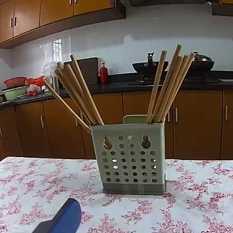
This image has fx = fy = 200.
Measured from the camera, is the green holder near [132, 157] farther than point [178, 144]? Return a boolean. False
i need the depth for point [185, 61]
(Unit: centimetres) Point [185, 61] is at a depth of 26.2 centimetres.
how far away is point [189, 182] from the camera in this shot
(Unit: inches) Seen from the camera, point [189, 182] lies at a depth of 15.0 inches.
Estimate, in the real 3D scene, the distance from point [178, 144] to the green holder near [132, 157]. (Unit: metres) As the crow flies, point [178, 144] to the green holder near [132, 157] is 1.227 metres.
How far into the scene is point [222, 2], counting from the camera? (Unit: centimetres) The distance between the lens and point [222, 2] is 133.7 centimetres.
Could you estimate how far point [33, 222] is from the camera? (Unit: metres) The camera sees point [33, 222] at a depth of 0.308 metres.
